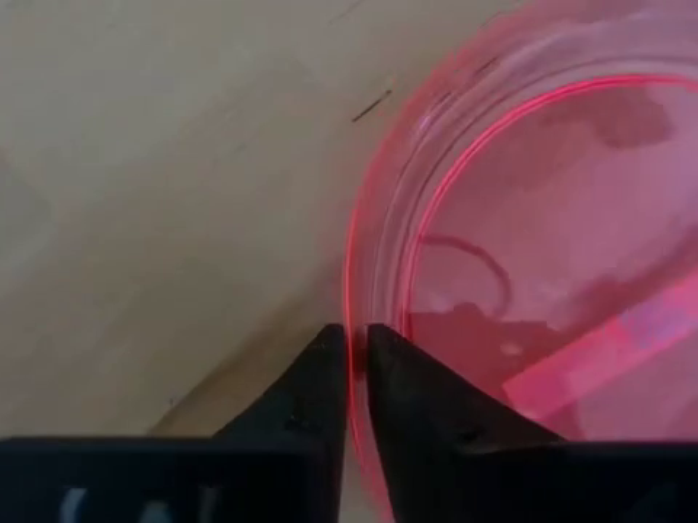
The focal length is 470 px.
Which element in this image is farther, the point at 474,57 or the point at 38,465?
the point at 474,57

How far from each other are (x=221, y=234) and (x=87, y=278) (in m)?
0.03

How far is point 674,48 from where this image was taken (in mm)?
121

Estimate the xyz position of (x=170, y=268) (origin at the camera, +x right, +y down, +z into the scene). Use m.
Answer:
(-0.038, 0.001, 0.098)

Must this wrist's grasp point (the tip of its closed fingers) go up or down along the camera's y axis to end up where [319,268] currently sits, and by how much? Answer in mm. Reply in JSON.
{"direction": "up", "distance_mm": 19}

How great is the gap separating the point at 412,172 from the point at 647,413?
0.08 m

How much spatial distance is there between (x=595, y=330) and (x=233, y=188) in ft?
0.30

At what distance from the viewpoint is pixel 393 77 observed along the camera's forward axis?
0.384 feet

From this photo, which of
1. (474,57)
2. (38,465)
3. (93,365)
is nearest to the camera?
(38,465)

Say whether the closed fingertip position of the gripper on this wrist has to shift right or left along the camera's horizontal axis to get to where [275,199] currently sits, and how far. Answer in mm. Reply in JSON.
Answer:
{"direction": "left", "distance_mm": 19}

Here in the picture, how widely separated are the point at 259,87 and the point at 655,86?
0.10m

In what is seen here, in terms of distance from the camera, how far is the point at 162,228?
9.8 cm

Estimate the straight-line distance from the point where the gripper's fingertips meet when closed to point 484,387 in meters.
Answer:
0.03

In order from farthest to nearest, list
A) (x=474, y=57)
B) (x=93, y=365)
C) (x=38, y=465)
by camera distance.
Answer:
(x=474, y=57) → (x=93, y=365) → (x=38, y=465)

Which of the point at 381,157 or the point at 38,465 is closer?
the point at 38,465

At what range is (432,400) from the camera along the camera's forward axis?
0.226 feet

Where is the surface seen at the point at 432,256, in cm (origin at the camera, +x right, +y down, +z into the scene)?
(1.9, -0.1, 10.8)

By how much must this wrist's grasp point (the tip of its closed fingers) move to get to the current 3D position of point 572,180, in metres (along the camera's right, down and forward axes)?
(0.051, -0.040, 0.006)

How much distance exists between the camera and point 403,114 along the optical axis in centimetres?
11.0

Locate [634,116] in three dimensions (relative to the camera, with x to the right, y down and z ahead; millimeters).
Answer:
(70, -35, 119)

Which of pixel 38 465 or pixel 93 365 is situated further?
pixel 93 365

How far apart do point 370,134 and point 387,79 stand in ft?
0.05

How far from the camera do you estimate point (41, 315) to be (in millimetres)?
89

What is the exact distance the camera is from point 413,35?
0.393ft

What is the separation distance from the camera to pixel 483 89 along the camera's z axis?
112mm

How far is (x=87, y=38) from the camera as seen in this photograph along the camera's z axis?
0.10 m
